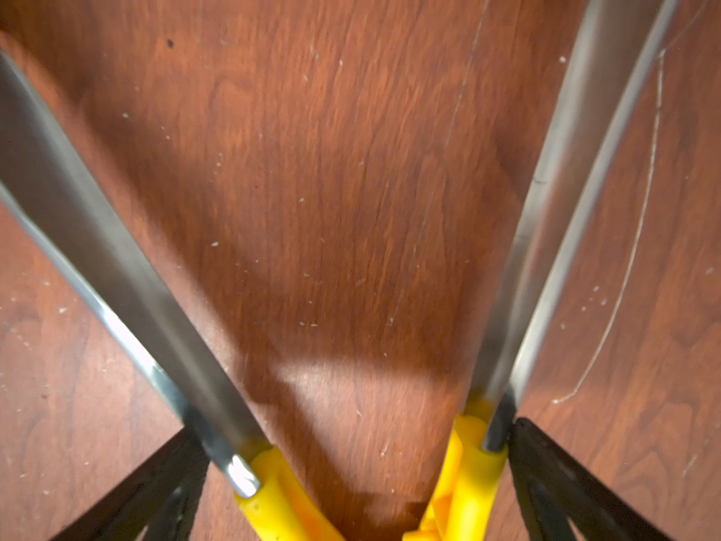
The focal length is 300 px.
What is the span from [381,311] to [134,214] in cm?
8.2

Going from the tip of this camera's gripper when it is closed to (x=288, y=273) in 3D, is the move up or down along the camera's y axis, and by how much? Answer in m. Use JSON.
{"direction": "up", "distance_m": 0.048}

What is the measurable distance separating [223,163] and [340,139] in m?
0.04

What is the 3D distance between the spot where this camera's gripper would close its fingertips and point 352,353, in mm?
25

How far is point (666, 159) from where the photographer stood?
96mm

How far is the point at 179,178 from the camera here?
9.0 centimetres

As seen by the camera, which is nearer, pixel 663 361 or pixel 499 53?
pixel 499 53

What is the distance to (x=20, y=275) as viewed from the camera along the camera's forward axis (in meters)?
0.10

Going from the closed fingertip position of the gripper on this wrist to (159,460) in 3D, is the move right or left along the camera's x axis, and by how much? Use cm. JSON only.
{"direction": "left", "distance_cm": 5.2}

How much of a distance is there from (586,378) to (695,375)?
44 mm

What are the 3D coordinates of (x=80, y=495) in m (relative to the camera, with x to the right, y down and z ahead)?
(-0.106, 0.080, 0.116)

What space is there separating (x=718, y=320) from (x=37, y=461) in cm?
25.4

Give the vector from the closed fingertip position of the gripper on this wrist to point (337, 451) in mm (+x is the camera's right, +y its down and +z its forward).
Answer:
(-10, 15, 21)

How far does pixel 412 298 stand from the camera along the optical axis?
0.339ft

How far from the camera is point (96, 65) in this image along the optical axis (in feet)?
0.27

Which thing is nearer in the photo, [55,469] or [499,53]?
[499,53]

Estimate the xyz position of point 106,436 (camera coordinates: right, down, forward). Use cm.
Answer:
(-9.2, 5.6, 11.0)

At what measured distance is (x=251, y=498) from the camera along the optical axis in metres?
0.09

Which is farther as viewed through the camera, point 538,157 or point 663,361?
point 663,361

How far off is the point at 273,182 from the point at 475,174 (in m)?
0.06

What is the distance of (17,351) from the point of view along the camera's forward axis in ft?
0.33

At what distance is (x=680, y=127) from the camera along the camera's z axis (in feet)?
0.31

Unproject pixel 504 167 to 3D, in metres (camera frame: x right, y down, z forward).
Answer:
(0.045, -0.030, 0.094)

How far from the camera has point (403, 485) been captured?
12.3 cm
